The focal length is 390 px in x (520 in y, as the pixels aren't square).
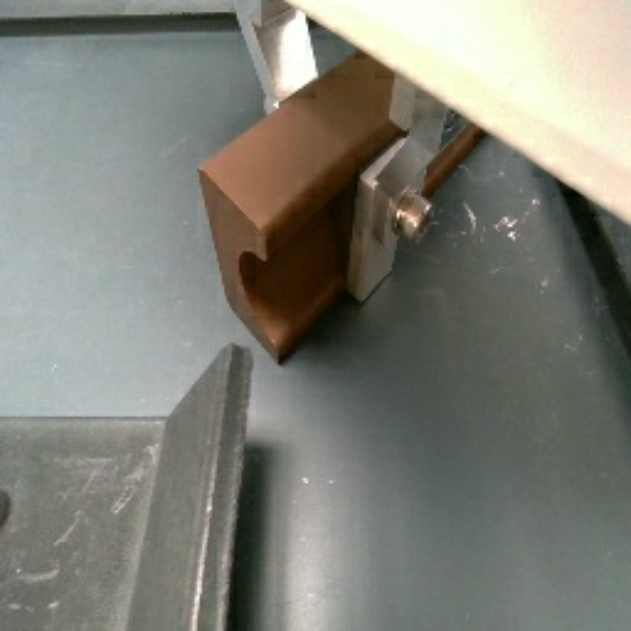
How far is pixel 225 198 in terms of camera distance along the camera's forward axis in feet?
0.350

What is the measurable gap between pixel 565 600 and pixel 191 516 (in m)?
0.093

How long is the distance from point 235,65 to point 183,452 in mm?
189

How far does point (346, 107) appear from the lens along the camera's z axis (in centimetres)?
12.2

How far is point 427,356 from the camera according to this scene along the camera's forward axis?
0.130m

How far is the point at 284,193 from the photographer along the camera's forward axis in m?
0.105

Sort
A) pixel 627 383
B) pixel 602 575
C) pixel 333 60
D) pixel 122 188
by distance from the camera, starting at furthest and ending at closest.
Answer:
1. pixel 333 60
2. pixel 122 188
3. pixel 627 383
4. pixel 602 575

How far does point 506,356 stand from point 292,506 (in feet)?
0.261

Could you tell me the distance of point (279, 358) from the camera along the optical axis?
0.430 feet

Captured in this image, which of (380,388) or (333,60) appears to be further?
(333,60)

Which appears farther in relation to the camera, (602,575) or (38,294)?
(38,294)

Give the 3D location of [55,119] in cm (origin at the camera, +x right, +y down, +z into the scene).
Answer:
(-13.7, -8.1, 20.7)

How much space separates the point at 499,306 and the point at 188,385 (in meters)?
0.111

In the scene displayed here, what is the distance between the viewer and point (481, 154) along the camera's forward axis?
0.177 m

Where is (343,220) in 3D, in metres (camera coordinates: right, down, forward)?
(0.012, -0.025, 0.132)

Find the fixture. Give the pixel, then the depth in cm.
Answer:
(124, 521), 10.3 cm

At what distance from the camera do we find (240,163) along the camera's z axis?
0.363 feet

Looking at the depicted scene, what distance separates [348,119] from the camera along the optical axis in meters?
0.118
